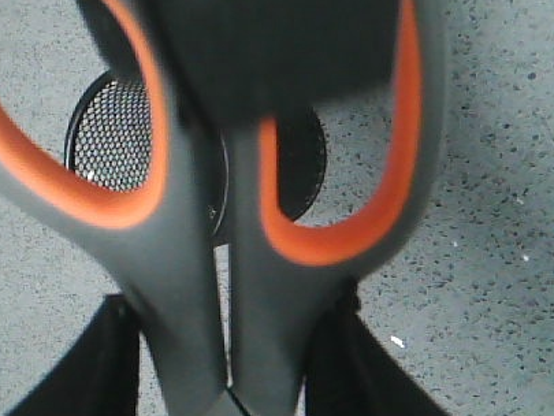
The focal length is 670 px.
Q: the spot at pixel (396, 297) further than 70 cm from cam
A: No.
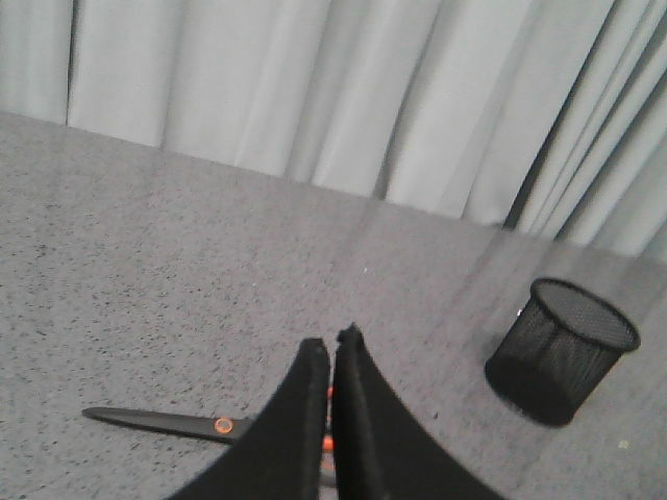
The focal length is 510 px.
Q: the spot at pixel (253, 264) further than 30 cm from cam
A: Yes.
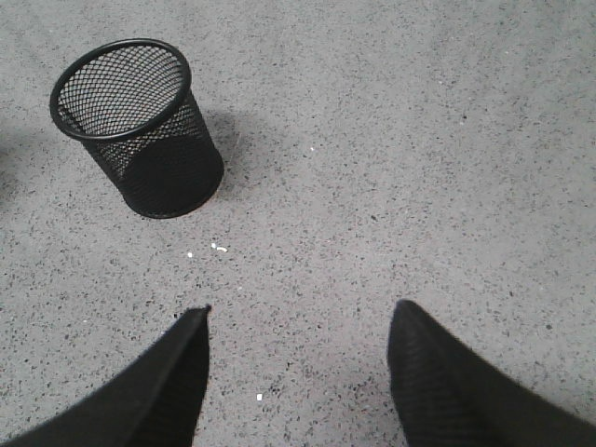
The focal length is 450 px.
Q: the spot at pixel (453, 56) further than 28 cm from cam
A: Yes.
